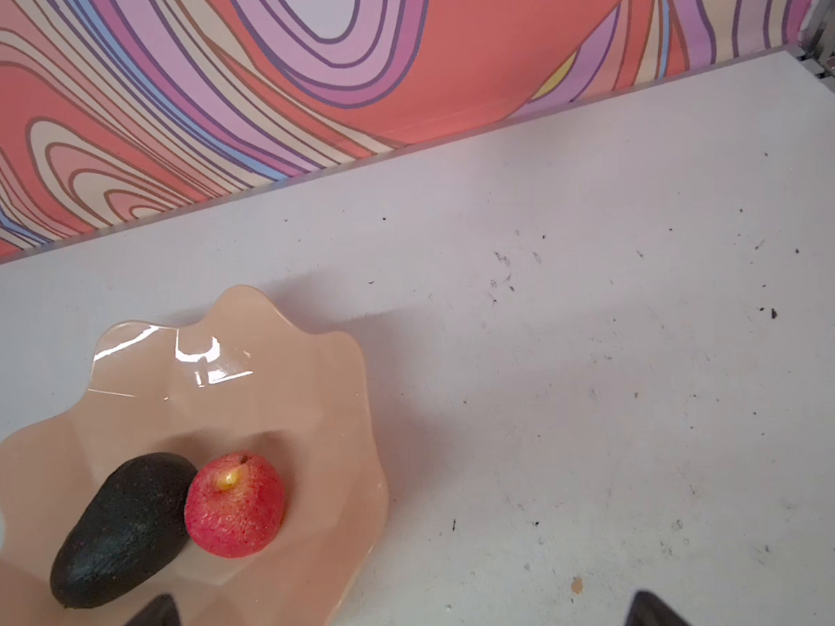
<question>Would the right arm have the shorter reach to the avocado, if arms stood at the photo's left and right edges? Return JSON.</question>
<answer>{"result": "no"}</answer>
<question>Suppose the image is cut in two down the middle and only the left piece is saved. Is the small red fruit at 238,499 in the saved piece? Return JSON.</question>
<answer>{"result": "yes"}</answer>
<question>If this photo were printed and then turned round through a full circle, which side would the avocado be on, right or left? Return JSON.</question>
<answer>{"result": "left"}</answer>
